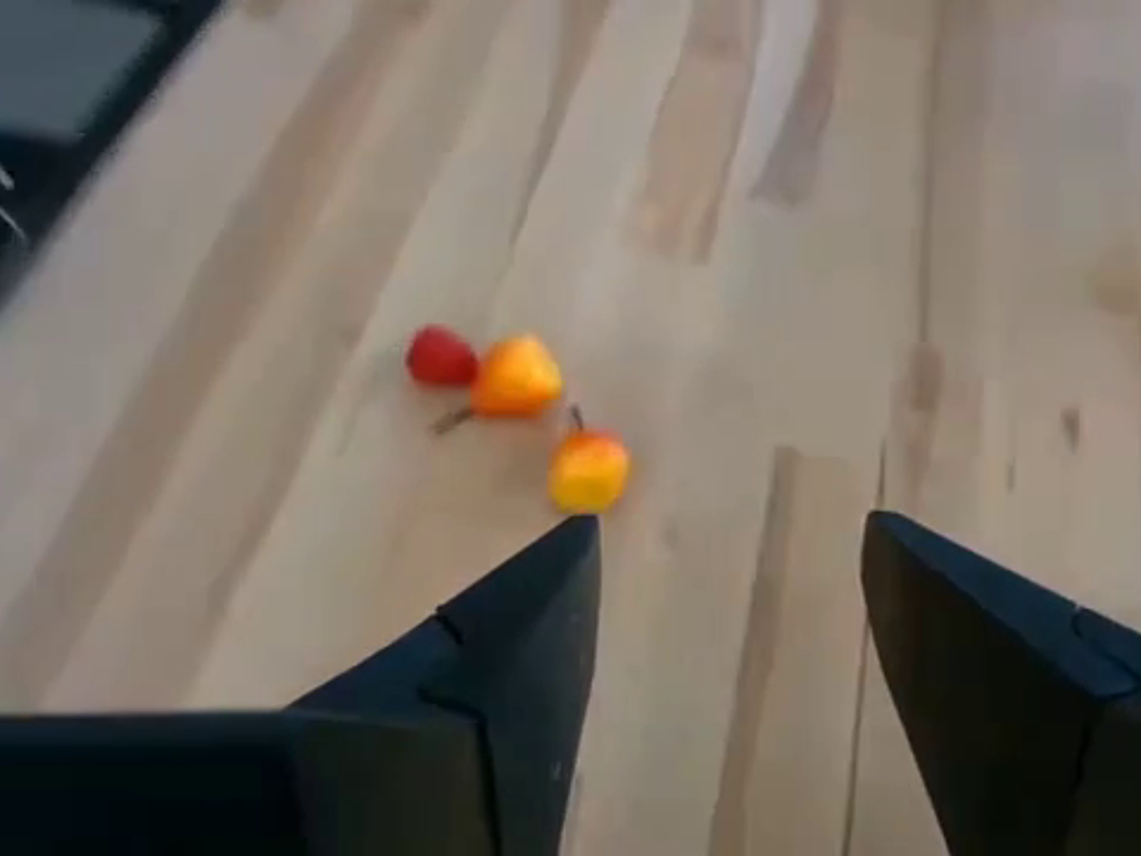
In reality, the red berry seen at (438,357) is 0.028m wide.
